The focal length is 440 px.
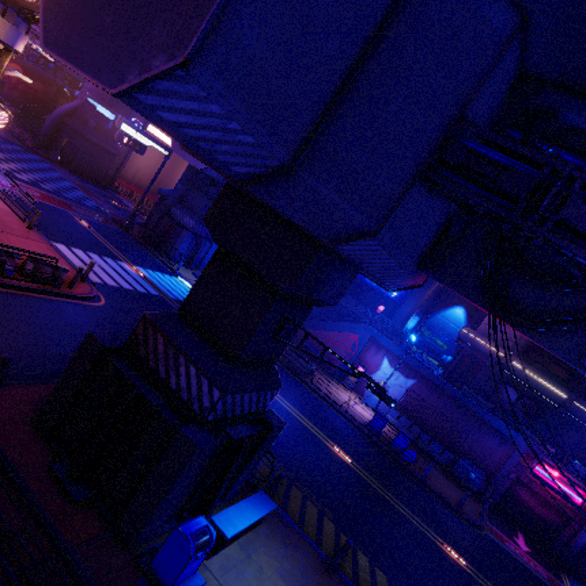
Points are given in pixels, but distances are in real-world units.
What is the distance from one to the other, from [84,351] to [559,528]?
29.8m

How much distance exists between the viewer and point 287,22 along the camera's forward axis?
5789 mm

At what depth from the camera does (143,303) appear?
2311 centimetres

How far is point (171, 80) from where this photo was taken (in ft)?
17.5

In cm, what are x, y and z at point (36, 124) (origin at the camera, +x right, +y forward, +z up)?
(-2909, 5164, 1910)

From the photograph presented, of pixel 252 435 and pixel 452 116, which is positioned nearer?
pixel 452 116

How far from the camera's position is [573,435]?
31.1 m

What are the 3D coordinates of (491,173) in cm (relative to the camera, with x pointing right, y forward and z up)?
(357, 770, 213)

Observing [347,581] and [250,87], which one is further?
[347,581]

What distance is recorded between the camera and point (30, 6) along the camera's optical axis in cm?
1608

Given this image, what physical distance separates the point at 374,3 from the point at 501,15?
2549 mm

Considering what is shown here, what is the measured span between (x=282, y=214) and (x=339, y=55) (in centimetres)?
319

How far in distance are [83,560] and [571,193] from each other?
10866 millimetres

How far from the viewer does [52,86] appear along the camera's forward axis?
2461 inches

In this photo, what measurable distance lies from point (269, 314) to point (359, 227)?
114 inches

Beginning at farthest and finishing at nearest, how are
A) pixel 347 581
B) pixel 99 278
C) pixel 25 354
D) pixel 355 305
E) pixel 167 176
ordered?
pixel 167 176 → pixel 355 305 → pixel 99 278 → pixel 25 354 → pixel 347 581

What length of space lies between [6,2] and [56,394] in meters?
14.4

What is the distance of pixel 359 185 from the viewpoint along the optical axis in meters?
7.91

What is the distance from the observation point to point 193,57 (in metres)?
5.09

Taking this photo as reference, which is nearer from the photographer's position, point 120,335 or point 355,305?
point 120,335

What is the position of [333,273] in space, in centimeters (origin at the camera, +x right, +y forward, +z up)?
(97, 1008, 43)

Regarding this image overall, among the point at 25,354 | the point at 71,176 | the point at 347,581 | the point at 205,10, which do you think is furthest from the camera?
the point at 71,176

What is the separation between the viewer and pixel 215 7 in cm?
489
